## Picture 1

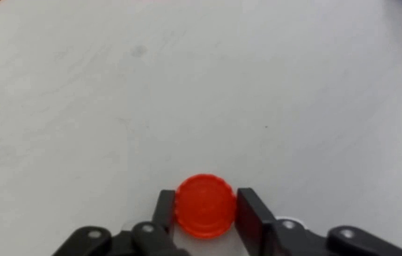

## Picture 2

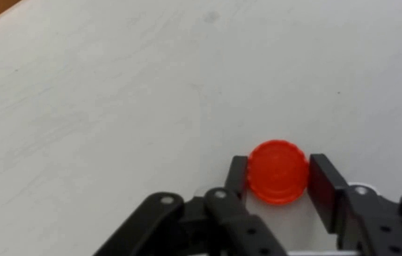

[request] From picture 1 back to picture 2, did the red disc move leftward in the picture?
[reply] no
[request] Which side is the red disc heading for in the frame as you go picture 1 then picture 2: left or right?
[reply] right
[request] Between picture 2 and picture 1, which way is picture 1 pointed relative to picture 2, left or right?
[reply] right
